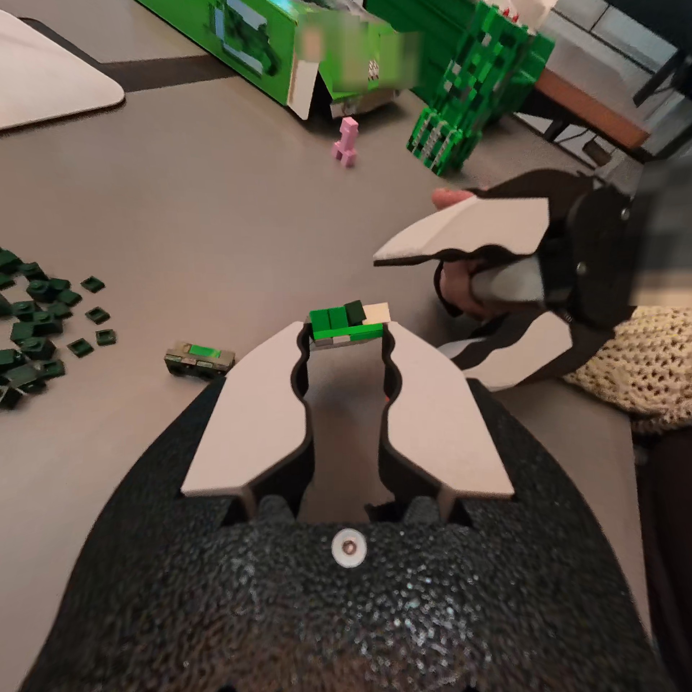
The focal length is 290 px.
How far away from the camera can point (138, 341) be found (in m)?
0.167

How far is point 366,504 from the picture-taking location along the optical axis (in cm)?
16.2

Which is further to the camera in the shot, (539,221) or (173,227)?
(173,227)

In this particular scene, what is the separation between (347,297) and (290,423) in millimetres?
171

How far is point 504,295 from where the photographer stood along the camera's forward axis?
185 mm

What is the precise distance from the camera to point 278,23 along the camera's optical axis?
0.302 meters

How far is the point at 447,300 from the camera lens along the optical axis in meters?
0.239

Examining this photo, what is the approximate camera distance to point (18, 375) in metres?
0.134

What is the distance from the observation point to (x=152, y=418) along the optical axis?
150 mm

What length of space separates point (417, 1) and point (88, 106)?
532 millimetres

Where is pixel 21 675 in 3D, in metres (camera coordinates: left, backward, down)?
(0.111, -0.099, 0.113)

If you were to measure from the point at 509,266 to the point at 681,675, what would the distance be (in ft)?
0.889

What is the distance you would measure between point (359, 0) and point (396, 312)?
2608 mm

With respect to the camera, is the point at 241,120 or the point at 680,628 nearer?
the point at 680,628

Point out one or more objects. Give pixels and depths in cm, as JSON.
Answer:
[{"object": "small built block", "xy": [200, 357], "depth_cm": 15.7}, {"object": "green box", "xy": [262, 45], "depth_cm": 32.2}, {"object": "tall green model", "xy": [475, 86], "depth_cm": 33.7}, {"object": "grey table", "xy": [209, 224], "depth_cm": 22.8}]

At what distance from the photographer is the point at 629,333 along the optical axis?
0.774ft

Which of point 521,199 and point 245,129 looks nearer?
point 521,199

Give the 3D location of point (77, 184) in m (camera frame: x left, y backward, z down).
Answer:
(0.191, -0.206, -0.115)
